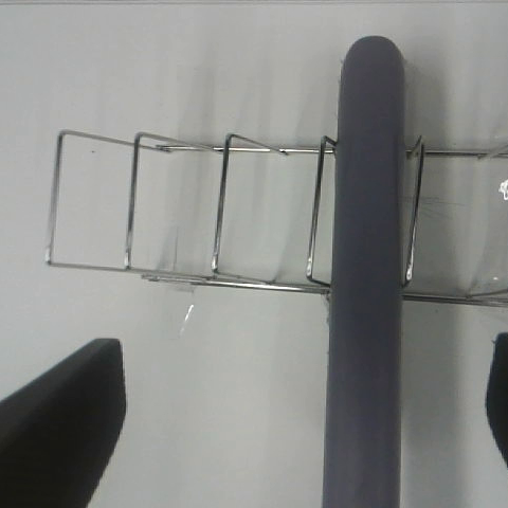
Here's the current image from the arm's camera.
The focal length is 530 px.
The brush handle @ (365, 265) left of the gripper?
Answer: No
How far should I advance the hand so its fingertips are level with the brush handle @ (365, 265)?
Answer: 10.4 centimetres
